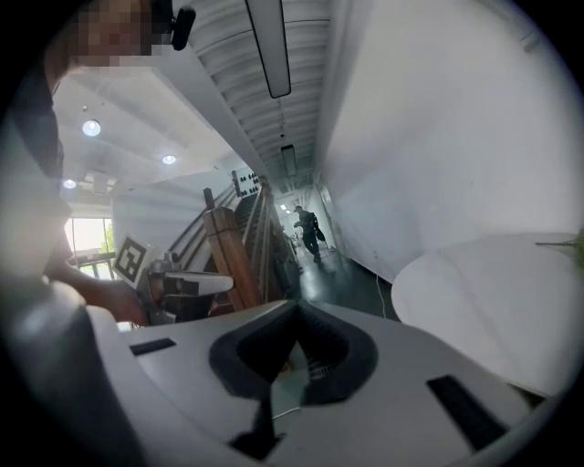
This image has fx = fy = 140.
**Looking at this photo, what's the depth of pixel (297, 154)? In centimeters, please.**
284.8 cm

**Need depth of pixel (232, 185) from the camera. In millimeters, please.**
4704 mm

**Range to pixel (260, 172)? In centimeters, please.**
271.5 cm

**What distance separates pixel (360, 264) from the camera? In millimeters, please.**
2247 mm

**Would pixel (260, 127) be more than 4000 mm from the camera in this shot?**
no

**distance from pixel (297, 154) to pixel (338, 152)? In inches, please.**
58.3 in

